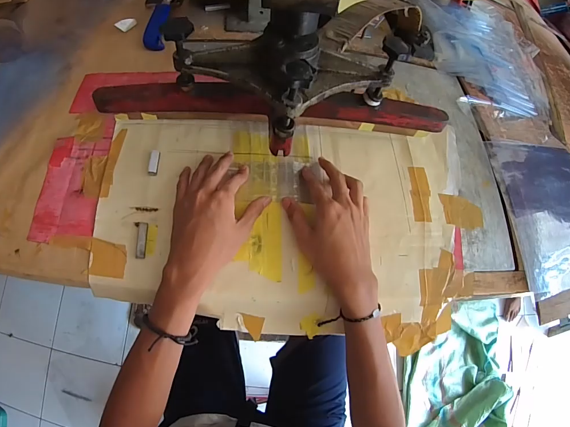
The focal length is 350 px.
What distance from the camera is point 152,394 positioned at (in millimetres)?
335

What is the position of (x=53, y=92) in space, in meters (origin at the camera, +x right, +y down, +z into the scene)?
(-0.369, -0.204, 0.458)

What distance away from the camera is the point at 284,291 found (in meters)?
0.402

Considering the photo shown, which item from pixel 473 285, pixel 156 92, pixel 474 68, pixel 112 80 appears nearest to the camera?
pixel 156 92

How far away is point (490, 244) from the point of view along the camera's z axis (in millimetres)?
466

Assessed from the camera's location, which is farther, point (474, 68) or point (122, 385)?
point (474, 68)

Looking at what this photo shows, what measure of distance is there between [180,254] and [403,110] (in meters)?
0.345

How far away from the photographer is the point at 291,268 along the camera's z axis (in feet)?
1.339

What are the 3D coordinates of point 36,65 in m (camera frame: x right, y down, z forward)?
(-0.434, -0.277, 0.475)

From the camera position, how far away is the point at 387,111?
447 mm

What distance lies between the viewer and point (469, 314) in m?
1.234

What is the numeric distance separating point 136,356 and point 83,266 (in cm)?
12.6

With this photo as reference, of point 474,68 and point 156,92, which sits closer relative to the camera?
point 156,92

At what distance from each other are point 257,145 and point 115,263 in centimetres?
24.1

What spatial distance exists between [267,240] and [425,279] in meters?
0.214

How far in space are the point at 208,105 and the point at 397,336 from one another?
0.387m

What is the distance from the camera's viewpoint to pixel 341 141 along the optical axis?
0.493 m

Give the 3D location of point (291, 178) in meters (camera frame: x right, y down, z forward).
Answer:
(0.009, -0.046, 0.458)

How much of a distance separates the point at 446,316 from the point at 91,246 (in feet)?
1.547

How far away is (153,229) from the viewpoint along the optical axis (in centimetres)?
39.6

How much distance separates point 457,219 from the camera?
473 mm

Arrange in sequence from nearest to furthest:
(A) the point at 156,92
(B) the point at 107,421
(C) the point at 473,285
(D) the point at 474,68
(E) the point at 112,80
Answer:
(B) the point at 107,421
(A) the point at 156,92
(C) the point at 473,285
(E) the point at 112,80
(D) the point at 474,68

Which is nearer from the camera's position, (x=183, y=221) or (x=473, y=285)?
(x=183, y=221)
